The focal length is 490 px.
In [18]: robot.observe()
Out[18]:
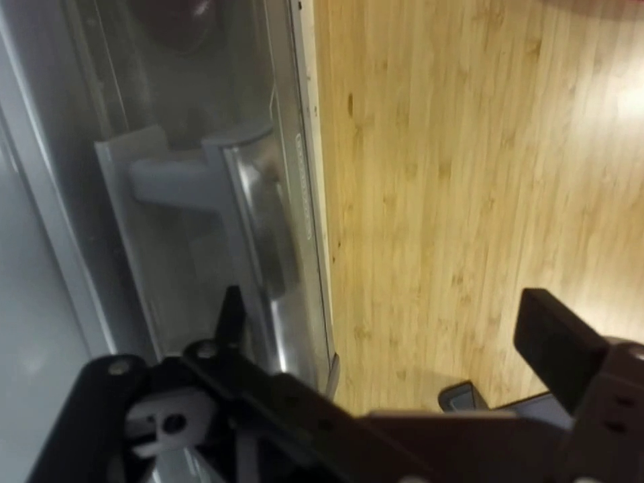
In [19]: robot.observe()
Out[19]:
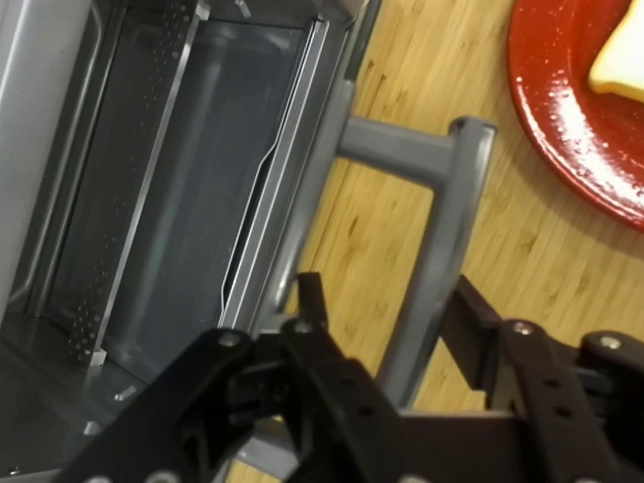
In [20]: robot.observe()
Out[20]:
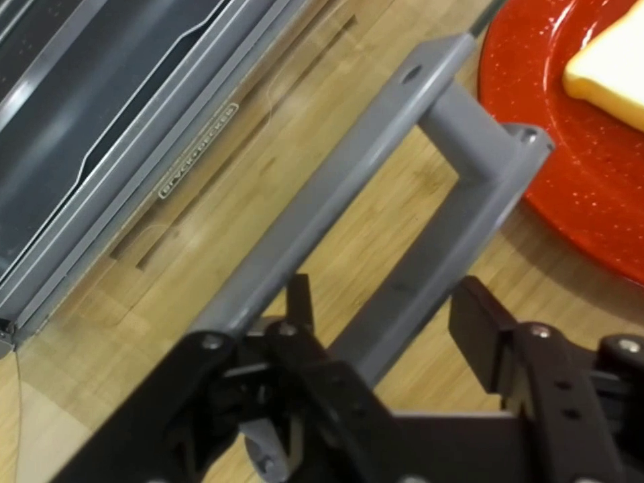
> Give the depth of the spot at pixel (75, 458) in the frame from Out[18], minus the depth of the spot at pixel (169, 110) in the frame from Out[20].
-7.8 inches.
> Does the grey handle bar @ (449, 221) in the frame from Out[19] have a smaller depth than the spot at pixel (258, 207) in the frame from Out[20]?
Yep.
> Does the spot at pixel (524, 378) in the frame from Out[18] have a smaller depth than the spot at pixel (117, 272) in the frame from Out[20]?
Nope.
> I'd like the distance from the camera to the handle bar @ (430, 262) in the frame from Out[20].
Approx. 6.3 inches.
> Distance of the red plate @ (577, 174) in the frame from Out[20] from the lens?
Approx. 10.2 inches.
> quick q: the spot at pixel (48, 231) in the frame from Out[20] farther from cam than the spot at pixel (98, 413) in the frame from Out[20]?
Nope.
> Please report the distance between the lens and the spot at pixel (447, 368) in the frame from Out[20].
Approx. 10.3 inches.
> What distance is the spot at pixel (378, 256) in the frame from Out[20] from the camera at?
Approx. 11.7 inches.
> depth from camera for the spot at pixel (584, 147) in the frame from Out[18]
Approx. 13.8 inches.
